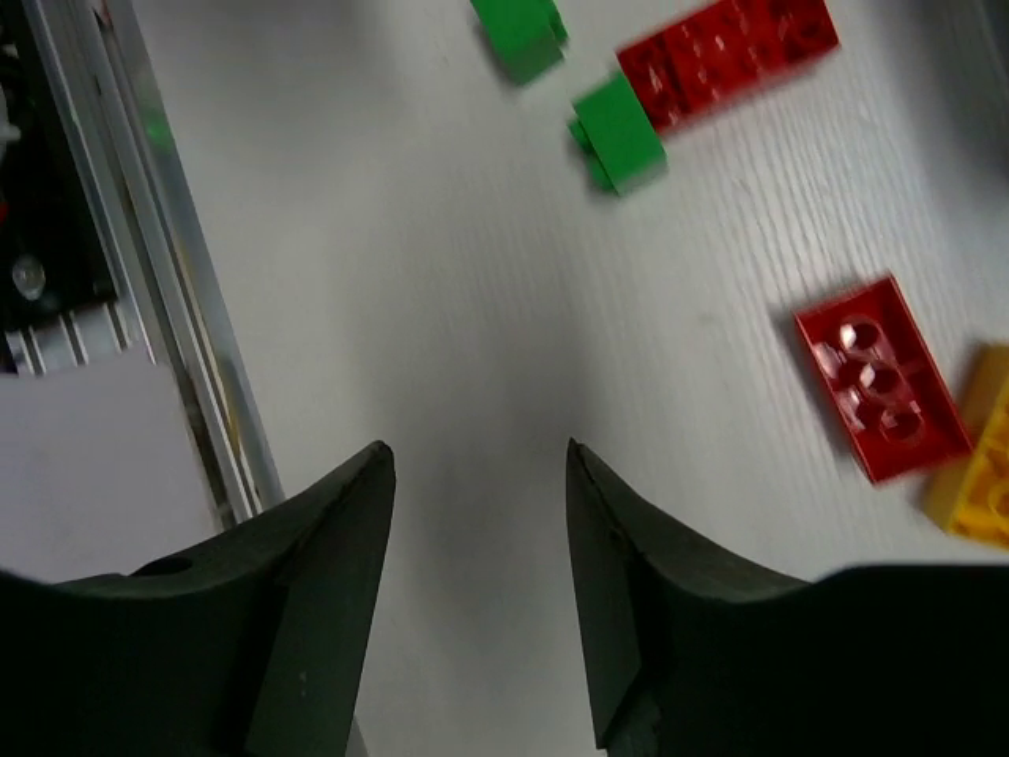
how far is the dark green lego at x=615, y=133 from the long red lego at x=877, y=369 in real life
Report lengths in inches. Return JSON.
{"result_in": 4.5}
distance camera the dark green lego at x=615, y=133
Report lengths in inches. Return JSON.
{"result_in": 7.9}
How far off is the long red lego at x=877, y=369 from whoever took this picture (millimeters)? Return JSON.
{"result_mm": 199}
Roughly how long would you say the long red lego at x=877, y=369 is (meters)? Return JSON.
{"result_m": 0.062}
